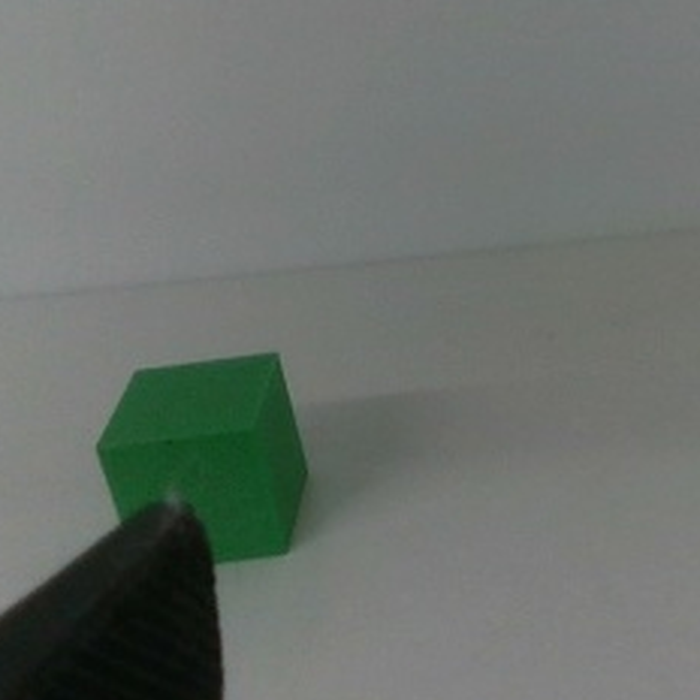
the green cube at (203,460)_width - 0.066m.
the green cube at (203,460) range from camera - 0.436m.
